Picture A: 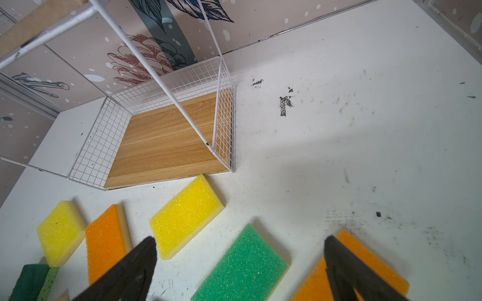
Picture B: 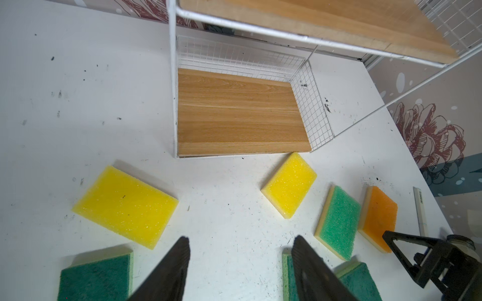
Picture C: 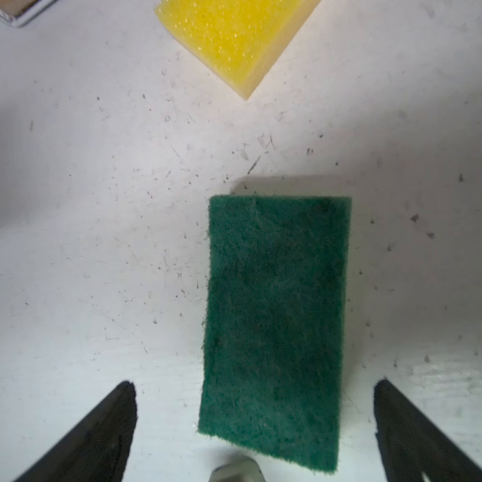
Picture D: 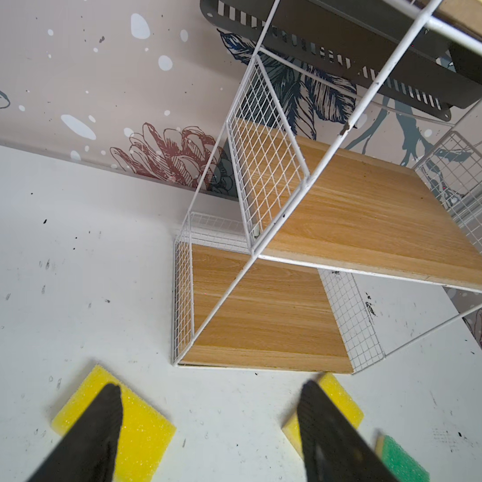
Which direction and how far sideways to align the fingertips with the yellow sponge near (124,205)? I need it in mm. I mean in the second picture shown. Something like 159 mm left.
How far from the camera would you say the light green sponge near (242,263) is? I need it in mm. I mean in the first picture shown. The camera is 215 mm from the light green sponge near (242,263).
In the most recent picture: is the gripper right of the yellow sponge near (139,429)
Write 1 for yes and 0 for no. 1
